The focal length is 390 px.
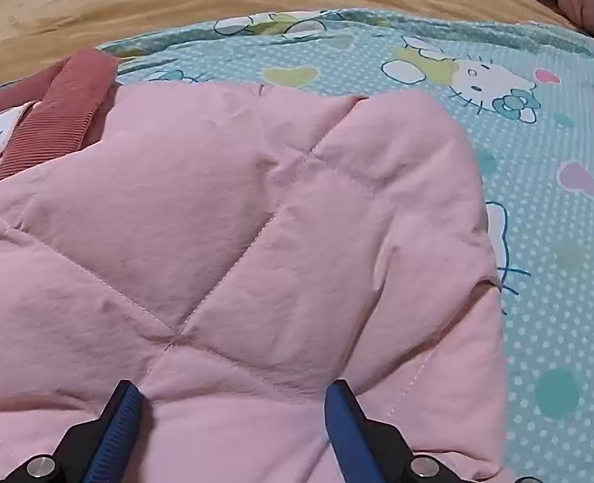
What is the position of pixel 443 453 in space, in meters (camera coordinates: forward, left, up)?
(0.086, -0.041, -0.053)

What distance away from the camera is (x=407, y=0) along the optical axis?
0.352 metres

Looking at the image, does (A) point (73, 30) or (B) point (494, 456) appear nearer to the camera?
(B) point (494, 456)

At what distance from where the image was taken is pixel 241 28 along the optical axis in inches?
11.15

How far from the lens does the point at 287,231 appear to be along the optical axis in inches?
4.56

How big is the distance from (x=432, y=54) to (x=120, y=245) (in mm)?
271

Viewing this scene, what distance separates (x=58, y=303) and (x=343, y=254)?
0.085 m

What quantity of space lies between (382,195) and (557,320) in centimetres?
10.0

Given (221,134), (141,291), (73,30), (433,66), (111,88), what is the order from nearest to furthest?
(141,291)
(221,134)
(111,88)
(433,66)
(73,30)

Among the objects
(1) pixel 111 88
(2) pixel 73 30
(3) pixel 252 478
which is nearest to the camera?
(3) pixel 252 478

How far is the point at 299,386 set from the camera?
102 millimetres

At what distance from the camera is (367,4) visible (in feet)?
1.098

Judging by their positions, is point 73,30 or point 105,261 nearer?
point 105,261

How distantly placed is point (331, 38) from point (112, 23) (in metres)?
0.243

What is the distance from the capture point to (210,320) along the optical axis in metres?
0.104

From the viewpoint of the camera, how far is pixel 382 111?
0.139 m

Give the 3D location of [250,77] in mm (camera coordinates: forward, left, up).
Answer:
(242, 27, 110)

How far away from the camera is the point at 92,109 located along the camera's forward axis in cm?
17.9

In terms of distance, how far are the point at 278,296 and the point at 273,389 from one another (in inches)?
1.02

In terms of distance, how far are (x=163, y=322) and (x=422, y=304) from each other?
0.243 feet

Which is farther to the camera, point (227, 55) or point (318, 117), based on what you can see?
point (227, 55)

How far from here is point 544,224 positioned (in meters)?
0.171

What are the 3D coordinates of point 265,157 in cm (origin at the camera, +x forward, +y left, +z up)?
(12.4, 1.0, 2.7)
